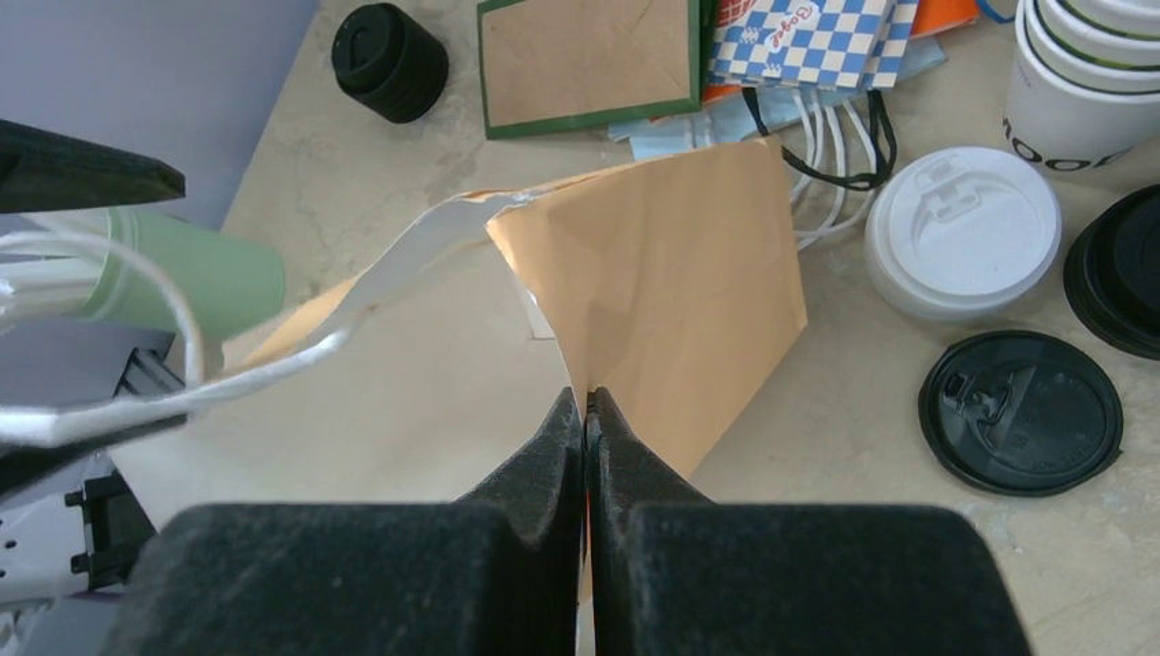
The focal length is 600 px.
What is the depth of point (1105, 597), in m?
0.299
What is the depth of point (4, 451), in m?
0.153
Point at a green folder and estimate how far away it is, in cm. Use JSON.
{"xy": [587, 62], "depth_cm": 43.2}
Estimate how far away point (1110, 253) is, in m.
0.290
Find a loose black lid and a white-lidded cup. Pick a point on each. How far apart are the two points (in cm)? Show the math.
Loose black lid: at (1019, 410), depth ≈ 30.9 cm
White-lidded cup: at (962, 233), depth ≈ 30.8 cm
Difference across the image ≈ 9.8 cm
Depth difference = 30.9 − 30.8 = 0.1 cm
Distance = √(difference across the image² + depth difference²) = √(9.8² + 0.1²) = 9.8 cm
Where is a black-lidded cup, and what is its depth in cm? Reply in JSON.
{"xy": [390, 62], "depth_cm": 50.3}
